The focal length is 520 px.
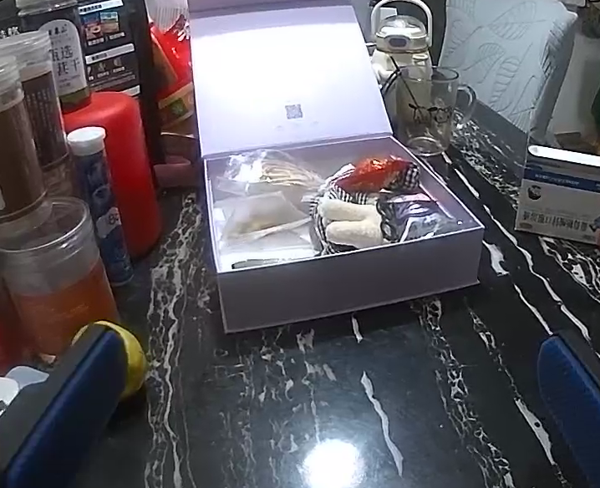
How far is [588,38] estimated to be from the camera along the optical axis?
6.365 feet

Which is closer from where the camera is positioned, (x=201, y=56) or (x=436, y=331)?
(x=436, y=331)

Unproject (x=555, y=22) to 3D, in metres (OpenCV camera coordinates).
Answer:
(0.397, -0.335, 0.671)

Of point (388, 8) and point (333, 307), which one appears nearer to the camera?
point (333, 307)

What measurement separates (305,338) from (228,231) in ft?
0.522

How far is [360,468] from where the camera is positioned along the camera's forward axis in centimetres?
29.3

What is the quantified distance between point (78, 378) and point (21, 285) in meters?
0.285

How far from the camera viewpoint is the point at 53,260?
0.331 meters

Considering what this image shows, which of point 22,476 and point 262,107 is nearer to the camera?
point 22,476

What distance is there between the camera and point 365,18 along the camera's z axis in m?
0.875

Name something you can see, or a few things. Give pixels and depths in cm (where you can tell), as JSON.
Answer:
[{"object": "red canister", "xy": [119, 166], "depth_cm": 44.6}, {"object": "blue-white carton", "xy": [577, 194], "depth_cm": 45.1}, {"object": "open lavender gift box", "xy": [348, 277], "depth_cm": 40.0}, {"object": "glass mug", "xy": [431, 110]}]

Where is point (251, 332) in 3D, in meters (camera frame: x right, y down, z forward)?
(-0.038, 0.071, 0.405)

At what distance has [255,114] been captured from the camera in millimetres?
577

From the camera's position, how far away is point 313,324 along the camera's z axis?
1.341 feet

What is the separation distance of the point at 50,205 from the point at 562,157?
1.487 feet

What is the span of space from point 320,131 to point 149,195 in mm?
209

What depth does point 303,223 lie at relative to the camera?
52.9cm

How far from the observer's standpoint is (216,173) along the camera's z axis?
553 millimetres
